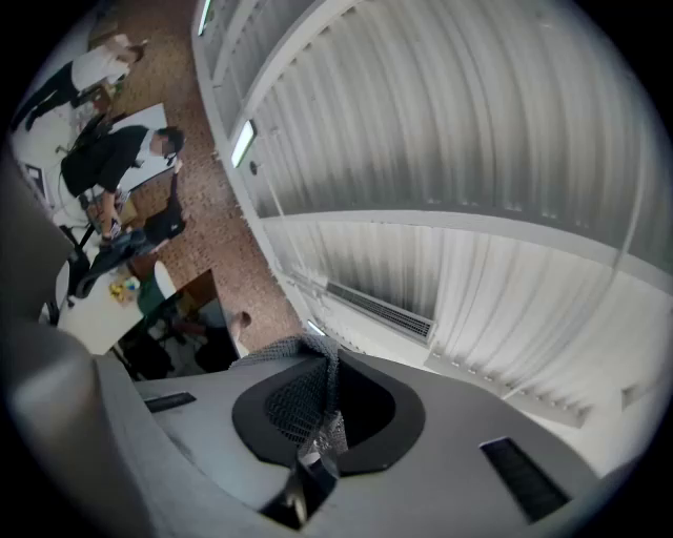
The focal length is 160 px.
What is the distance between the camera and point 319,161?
1484mm

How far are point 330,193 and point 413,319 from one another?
156.7cm

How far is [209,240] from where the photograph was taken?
251.3cm

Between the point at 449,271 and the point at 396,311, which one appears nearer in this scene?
the point at 449,271

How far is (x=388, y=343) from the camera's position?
5.939 feet

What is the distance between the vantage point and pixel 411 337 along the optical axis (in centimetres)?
140.9

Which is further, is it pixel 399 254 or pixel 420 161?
pixel 399 254

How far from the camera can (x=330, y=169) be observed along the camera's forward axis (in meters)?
1.447

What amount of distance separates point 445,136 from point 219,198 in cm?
343.4

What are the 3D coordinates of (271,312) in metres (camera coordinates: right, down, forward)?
(-1.665, 1.180, 3.763)

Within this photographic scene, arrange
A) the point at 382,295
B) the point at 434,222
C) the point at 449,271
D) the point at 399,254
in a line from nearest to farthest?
the point at 434,222, the point at 449,271, the point at 399,254, the point at 382,295

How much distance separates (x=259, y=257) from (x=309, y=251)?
1.389 meters

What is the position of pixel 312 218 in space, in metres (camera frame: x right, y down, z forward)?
(-0.278, -0.548, 1.736)

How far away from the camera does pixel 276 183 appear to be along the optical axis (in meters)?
2.246

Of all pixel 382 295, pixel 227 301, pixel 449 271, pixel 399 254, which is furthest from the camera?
pixel 227 301

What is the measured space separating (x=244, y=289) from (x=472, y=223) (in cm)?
381.6

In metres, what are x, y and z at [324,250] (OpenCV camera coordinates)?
(-0.194, -0.234, 2.339)

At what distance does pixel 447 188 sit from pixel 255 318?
4180 millimetres

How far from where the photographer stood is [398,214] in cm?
102.0

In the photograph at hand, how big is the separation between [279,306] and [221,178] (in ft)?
10.409

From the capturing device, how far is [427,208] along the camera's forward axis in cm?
91.6

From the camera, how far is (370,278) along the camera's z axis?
1913mm

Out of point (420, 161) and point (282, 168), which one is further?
point (282, 168)
